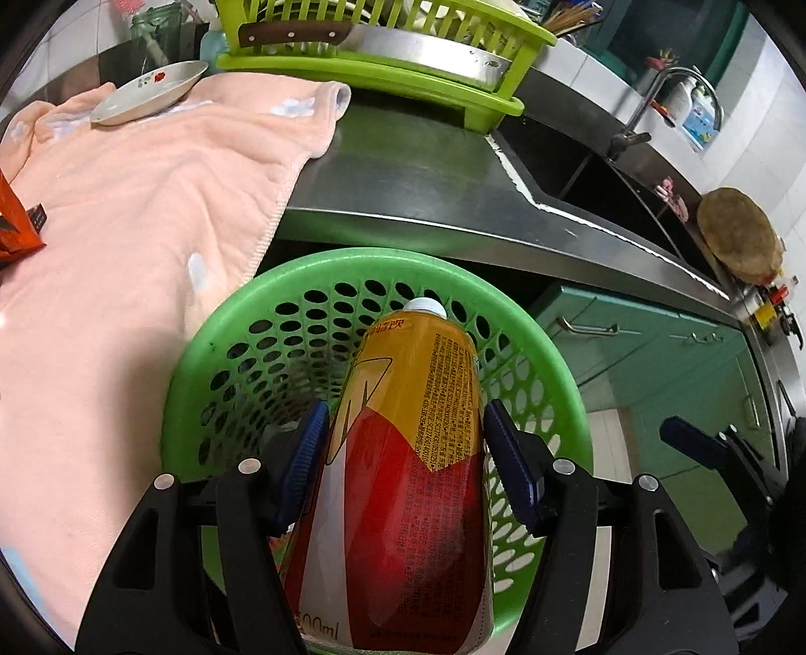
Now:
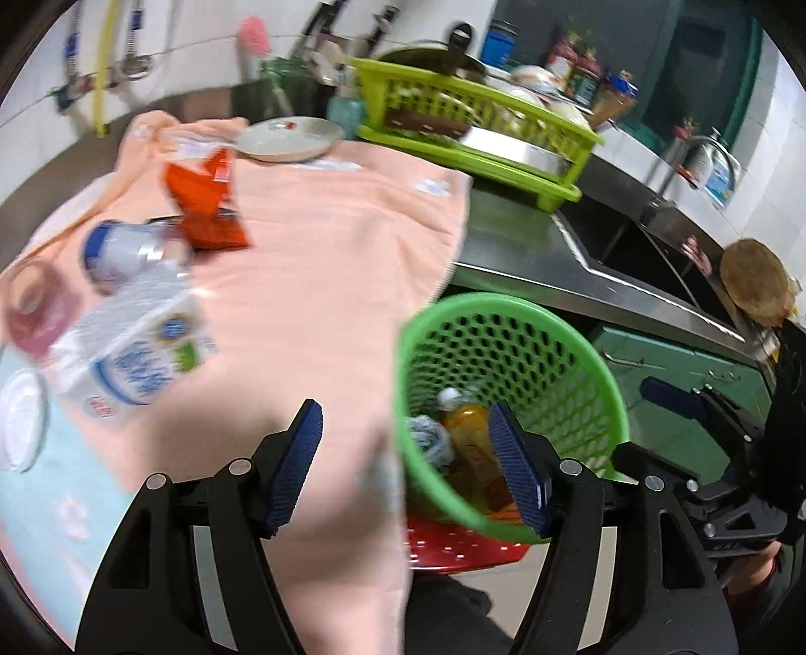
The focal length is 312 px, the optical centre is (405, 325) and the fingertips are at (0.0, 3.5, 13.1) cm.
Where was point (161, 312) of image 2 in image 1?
out of view
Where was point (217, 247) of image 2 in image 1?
[16, 257]
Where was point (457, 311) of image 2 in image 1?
[299, 284]
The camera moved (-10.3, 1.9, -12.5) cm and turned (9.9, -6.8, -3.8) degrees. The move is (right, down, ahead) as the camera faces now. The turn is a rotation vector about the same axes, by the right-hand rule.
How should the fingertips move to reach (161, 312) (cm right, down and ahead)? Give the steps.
In image 1: out of view, so can't triangulate
Depth ≈ 13.1 cm
Right of the camera ≈ -13.3 cm
Down from the camera ≈ -0.7 cm
From the fingertips = (right, down, depth) − fingertips = (-13.3, -0.7, 13.1) − (0.0, 3.5, 13.1) = (-13.3, -4.2, 0.0) cm
Between the fingers? no
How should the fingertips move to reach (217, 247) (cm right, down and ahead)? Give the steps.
In image 1: (16, 257)
Lens distortion: too large to triangulate
Depth ≈ 24.3 cm
Right of the camera ≈ -17.3 cm
Down from the camera ≈ -7.2 cm
From the fingertips = (right, down, depth) − fingertips = (-17.3, -7.2, 24.3) − (0.0, 3.5, 13.1) = (-17.3, -10.7, 11.2) cm
Between the fingers? no
